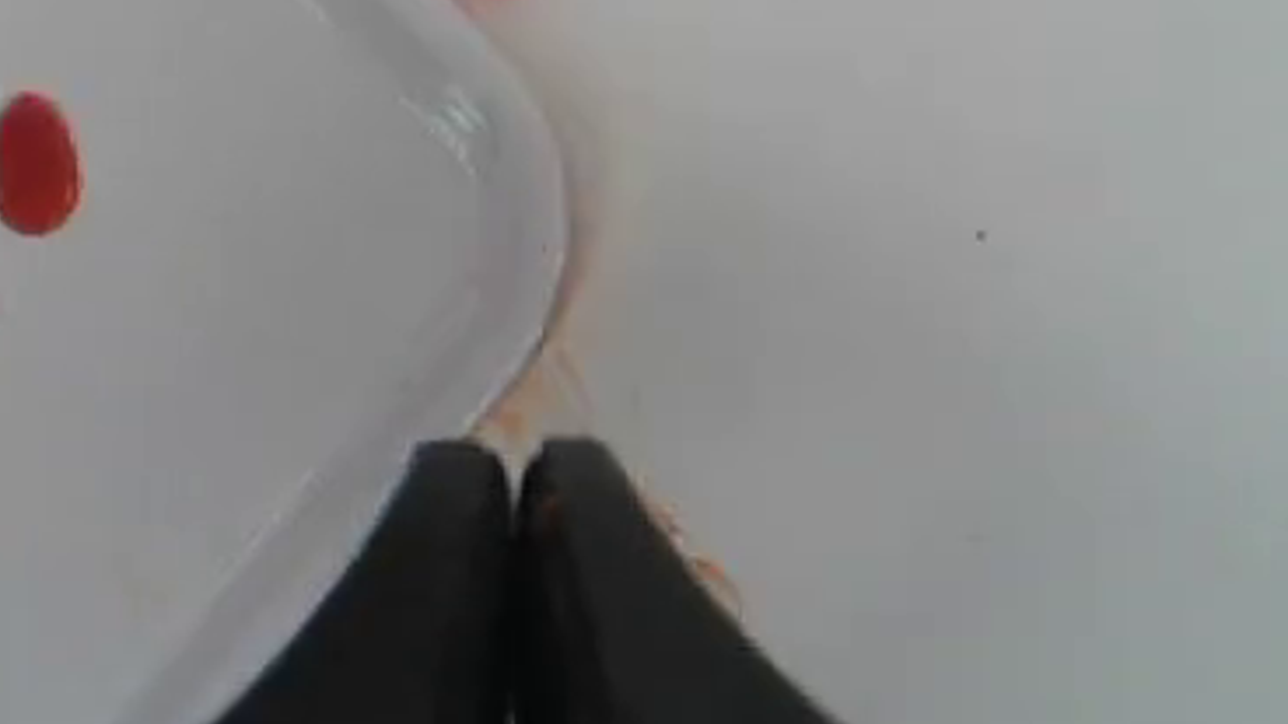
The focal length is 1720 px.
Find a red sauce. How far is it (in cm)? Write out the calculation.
Pixel: (33, 141)
Edges: (36, 96), (36, 232)
Span in the image = 232 − 96 = 136 px
Physical span ≈ 2.3 cm
Distance from the camera = focal length × physical span / span in the image = 1720 × 2.3 / 136 = 29.1 cm
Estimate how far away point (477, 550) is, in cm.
9.8
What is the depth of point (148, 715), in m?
0.275
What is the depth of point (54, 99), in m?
0.292
